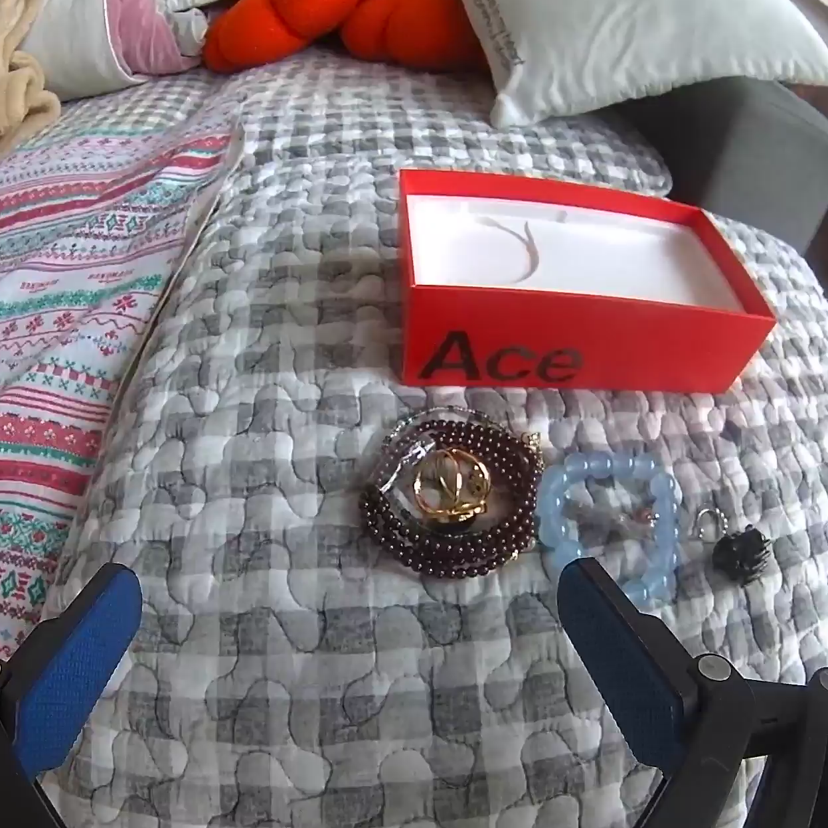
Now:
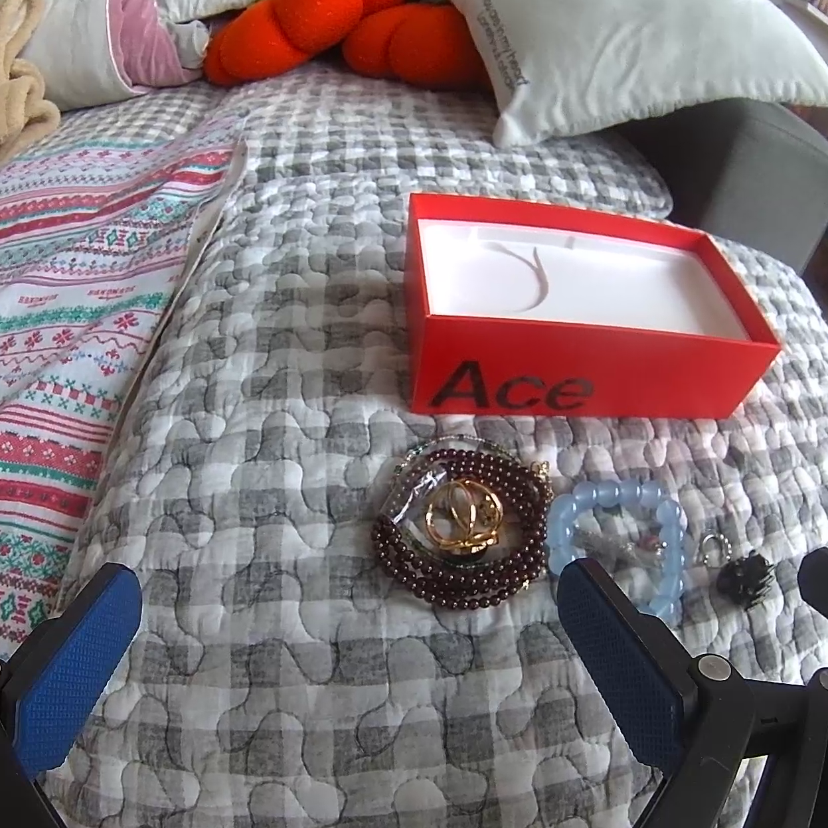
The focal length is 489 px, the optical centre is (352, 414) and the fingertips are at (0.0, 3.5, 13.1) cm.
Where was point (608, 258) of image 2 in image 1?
[601, 232]
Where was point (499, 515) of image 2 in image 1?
[487, 485]
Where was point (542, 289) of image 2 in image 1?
[533, 262]
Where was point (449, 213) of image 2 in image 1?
[439, 188]
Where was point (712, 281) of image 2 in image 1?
[707, 255]
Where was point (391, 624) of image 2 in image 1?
[378, 593]
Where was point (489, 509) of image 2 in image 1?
[477, 479]
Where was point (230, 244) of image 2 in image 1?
[226, 225]
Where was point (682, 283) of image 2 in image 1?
[677, 257]
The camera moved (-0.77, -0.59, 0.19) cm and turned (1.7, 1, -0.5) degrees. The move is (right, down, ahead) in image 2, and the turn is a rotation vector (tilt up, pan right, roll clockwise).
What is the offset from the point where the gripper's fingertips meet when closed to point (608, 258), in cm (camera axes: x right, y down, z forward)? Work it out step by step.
Same point in image 1: (601, 232)
Lens distortion: large, but it mostly cancels out here
Corrected for the turn = (601, 232) rotated by (-1.7, -1, 0.5) degrees = (589, 252)
Shift in x = 589 - 608 = -19 px
Pixels from centre = 589 - 352 = 237 px
Depth = (focal length * move right - pixels from centre * move ahead) / shift = (489 * (-0.77) - 237 * 0.19) / (-19) = (-376.53 - 45.03) / (-19) = -421.56 / (-19) = 22.2 cm
Right of the camera: about 13.4 cm
Down from the camera: about -8.2 cm
From the fingertips = (right, down, depth) - fingertips = (13.4, -8.2, 22.2) - (0.0, 3.5, 13.1) = (13.4, -11.7, 9.1) cm
Is that point where the fingertips would close? no
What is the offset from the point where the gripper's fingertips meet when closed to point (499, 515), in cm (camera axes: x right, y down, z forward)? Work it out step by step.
Same point in image 1: (487, 485)
Lens distortion: too large to triangulate
Depth by eye: about 17.7 cm
Right of the camera: about 5.6 cm
Down from the camera: about 3.8 cm
From the fingertips = (right, down, depth) - fingertips = (5.6, 3.8, 17.7) - (0.0, 3.5, 13.1) = (5.6, 0.3, 4.6) cm
Is that point where the fingertips would close? no
